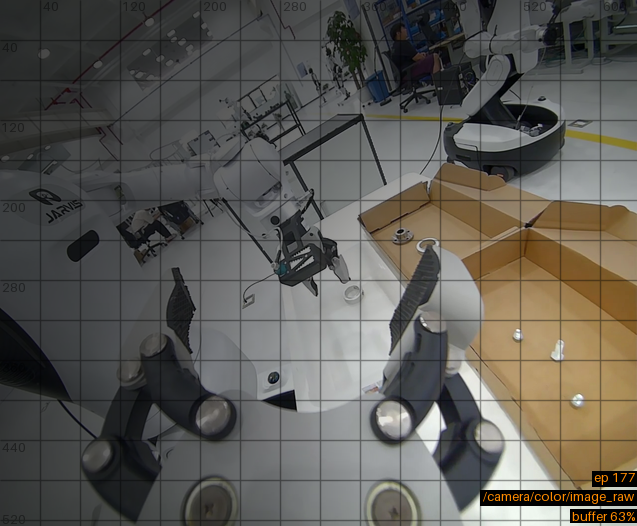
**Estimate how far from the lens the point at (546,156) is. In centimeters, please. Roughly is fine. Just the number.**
139

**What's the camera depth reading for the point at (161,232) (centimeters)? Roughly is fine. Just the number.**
525

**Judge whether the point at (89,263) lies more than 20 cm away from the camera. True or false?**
True

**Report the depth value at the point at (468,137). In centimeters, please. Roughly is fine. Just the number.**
157

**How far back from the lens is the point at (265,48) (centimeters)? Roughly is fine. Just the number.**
537

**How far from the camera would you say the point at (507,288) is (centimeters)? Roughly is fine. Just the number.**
40

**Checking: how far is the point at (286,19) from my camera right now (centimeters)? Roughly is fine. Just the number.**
497

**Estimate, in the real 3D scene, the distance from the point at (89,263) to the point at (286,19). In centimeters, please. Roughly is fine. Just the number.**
696

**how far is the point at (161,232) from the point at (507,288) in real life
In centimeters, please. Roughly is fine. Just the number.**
602

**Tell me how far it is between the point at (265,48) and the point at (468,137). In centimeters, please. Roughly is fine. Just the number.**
590

